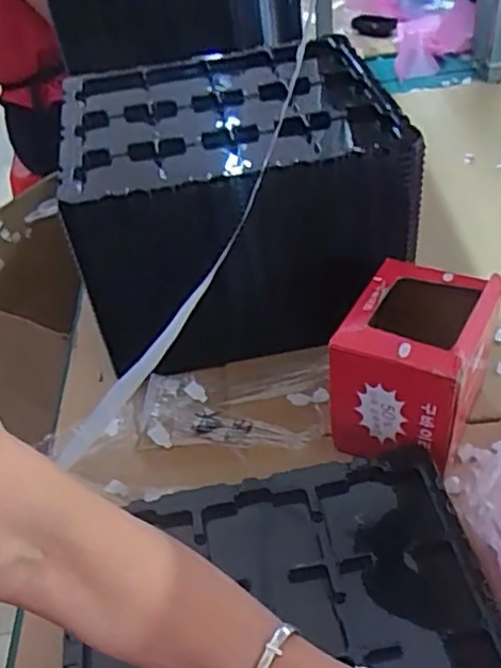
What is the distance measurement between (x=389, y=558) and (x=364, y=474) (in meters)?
0.091

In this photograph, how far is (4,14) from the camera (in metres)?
1.830

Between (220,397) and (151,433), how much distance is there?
0.098 metres

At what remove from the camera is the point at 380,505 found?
0.580 m

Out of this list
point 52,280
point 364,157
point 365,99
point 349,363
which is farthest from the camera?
point 52,280

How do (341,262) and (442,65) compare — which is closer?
(341,262)

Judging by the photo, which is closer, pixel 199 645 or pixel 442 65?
pixel 199 645

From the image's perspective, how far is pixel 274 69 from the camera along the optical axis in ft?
3.029

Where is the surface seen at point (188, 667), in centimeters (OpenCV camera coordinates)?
(-3.3, 17.8, 33.2)

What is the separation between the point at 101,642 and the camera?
1.095 feet

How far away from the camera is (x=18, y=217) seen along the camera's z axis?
140.2 cm

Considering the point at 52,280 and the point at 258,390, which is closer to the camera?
the point at 258,390

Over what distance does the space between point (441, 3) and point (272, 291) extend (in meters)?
1.193

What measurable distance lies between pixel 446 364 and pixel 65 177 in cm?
43.2

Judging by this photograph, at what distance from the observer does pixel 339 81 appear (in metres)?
0.871

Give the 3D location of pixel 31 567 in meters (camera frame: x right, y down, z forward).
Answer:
(-0.113, 0.121, 0.332)

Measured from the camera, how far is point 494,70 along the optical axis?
55.67 inches

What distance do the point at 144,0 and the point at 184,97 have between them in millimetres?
453

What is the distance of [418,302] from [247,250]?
19.9 centimetres

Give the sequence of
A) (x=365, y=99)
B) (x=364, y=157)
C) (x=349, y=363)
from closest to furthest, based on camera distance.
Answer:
(x=349, y=363) < (x=364, y=157) < (x=365, y=99)

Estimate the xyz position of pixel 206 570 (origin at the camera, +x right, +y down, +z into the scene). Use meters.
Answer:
(-0.025, 0.133, 0.359)

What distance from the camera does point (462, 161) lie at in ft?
3.933

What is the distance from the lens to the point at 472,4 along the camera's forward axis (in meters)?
1.576
